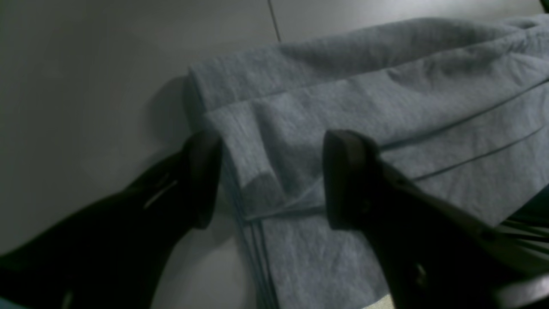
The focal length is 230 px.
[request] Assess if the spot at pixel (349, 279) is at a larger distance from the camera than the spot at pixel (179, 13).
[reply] yes
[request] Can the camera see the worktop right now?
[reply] yes
